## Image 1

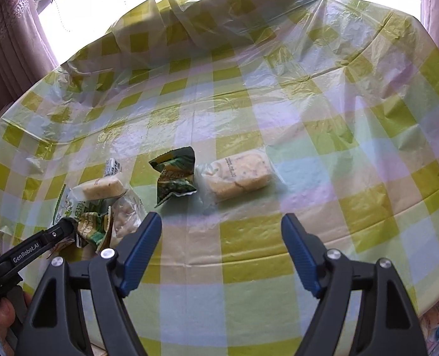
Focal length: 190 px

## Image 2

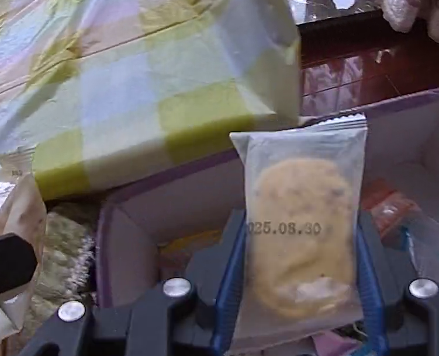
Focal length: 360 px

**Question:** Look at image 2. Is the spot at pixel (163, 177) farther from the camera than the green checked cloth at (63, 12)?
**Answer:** no

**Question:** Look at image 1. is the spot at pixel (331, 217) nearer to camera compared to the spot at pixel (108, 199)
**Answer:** yes

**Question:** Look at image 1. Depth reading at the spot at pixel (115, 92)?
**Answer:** about 42.0 cm

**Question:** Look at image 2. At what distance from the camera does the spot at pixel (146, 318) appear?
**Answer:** about 7.6 cm

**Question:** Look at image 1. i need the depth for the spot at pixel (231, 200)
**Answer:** about 18.2 cm

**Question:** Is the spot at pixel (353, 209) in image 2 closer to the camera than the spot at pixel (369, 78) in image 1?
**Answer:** yes

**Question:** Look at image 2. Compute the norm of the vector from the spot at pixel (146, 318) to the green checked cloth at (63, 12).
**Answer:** about 34.1 cm

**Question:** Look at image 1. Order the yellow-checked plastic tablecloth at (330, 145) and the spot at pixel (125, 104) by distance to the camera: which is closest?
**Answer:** the yellow-checked plastic tablecloth at (330, 145)

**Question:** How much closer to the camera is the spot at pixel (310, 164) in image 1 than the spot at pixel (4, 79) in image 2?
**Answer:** 9.9 cm

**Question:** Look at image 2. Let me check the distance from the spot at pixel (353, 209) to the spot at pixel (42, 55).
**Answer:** about 29.8 cm

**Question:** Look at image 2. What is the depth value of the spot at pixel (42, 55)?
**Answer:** about 28.7 cm

